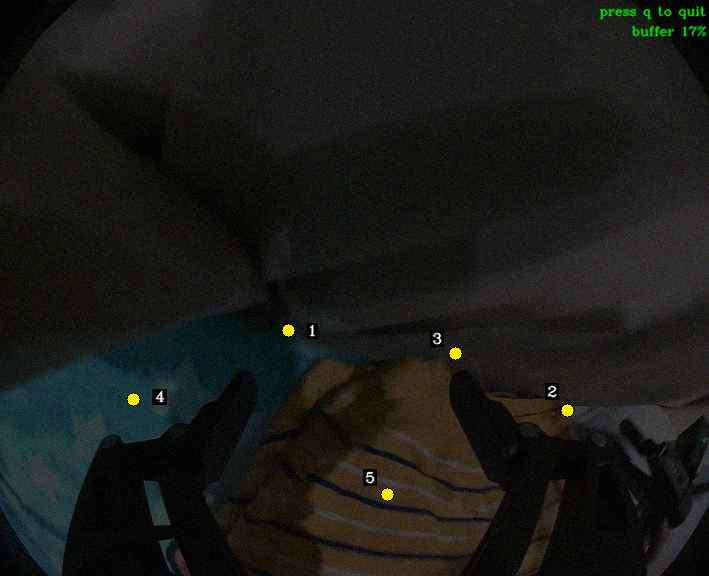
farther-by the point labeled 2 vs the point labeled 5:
12 cm
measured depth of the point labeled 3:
24 cm
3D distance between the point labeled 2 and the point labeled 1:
42 cm
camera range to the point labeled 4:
16 cm
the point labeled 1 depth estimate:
23 cm
